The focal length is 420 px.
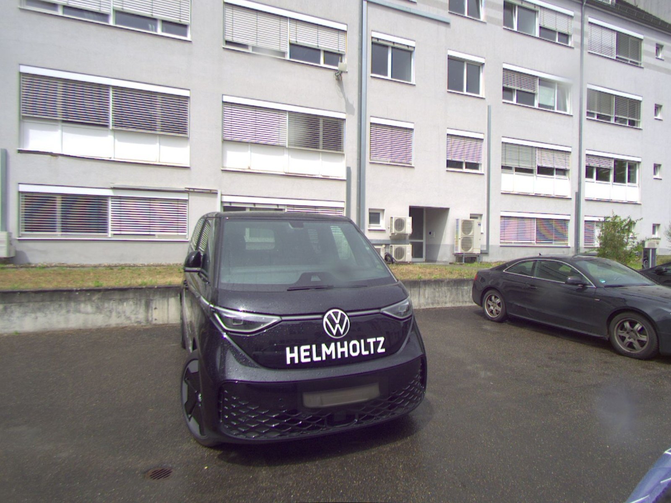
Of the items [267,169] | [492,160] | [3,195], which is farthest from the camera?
[492,160]

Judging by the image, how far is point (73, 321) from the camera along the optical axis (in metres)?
7.10

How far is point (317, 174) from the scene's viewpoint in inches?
575

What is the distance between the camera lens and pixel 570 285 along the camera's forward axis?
6811 mm

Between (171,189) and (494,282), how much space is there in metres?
9.52

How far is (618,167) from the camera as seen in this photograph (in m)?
22.8

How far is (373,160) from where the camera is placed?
49.9 feet

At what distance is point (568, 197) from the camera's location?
62.4 feet

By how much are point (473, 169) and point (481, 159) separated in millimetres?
536

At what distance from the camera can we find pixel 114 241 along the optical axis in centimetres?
1216

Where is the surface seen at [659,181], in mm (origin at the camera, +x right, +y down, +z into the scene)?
(17013, -3560, 21466)

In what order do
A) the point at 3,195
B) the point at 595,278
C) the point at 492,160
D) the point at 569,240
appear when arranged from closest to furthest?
the point at 595,278 < the point at 3,195 < the point at 492,160 < the point at 569,240

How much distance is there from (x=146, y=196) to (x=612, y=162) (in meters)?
20.9

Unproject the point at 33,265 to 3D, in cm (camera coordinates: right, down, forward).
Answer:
(-796, 34, 1116)

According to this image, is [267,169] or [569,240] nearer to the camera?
[267,169]

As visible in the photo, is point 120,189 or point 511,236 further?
point 511,236

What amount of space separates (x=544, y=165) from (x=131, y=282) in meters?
20.0

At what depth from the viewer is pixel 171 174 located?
12.7 metres

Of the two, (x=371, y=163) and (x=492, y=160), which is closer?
(x=371, y=163)

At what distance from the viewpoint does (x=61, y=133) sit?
1178 cm

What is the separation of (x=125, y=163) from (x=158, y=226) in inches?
76.6

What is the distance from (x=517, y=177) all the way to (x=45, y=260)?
57.3 feet

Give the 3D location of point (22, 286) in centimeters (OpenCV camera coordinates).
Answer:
(-529, 57, 717)
